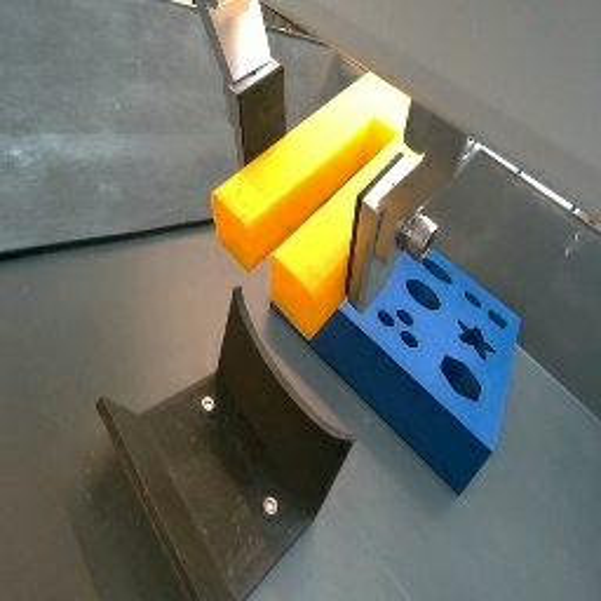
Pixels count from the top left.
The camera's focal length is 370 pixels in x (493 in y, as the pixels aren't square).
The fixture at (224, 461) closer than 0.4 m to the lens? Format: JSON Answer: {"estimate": true}
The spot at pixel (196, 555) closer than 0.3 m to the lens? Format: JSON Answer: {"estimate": true}
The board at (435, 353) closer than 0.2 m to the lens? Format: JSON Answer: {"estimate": false}
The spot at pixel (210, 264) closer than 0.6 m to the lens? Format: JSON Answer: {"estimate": true}
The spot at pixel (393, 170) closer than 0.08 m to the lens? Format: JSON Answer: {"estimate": false}
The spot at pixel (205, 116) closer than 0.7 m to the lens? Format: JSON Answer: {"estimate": true}
